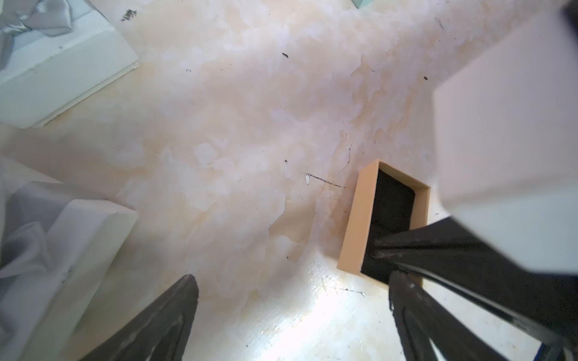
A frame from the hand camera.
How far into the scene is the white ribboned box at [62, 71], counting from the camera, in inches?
About 4.4 in

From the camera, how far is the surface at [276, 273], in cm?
About 14.2 cm

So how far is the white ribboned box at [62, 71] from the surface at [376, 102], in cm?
About 22.1 cm

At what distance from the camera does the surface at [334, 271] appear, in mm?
About 152 mm

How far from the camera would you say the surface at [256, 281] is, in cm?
About 13.8 cm

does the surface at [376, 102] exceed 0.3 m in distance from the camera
No

